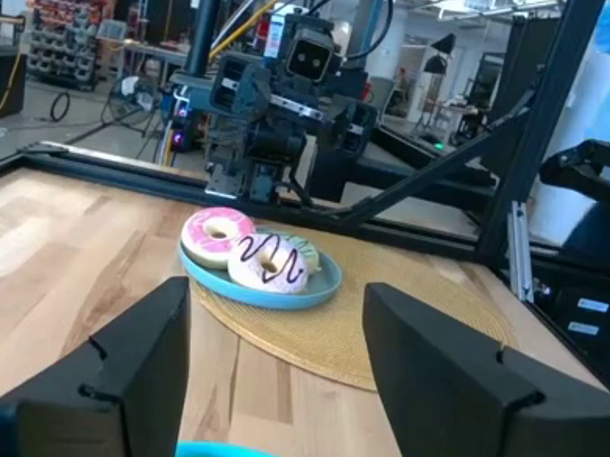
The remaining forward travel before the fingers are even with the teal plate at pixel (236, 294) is 273 mm.
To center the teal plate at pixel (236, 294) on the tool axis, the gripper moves 13 mm to the left and 149 mm down.
